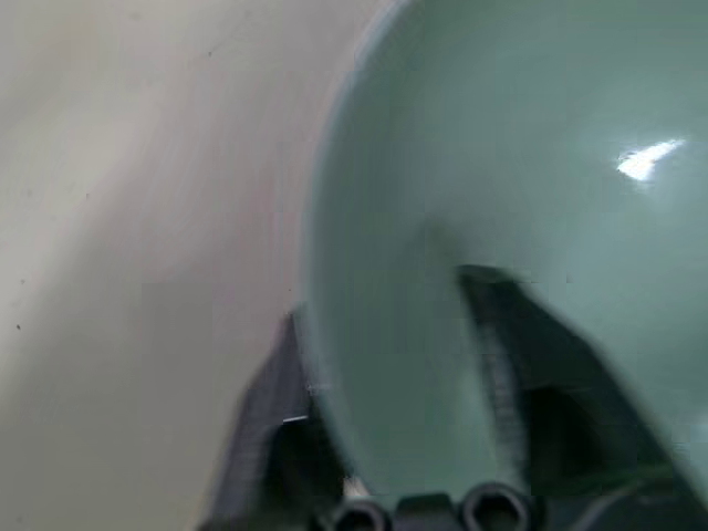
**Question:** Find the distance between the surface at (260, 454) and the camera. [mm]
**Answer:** approx. 62 millimetres

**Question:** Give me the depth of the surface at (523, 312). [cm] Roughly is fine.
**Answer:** approx. 8 centimetres

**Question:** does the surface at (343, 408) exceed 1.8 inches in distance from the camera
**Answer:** yes

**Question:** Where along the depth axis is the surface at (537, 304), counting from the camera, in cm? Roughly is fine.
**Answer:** approx. 8 centimetres

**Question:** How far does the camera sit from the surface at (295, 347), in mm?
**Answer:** approx. 73 millimetres

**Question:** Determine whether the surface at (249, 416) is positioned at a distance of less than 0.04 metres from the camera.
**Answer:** no

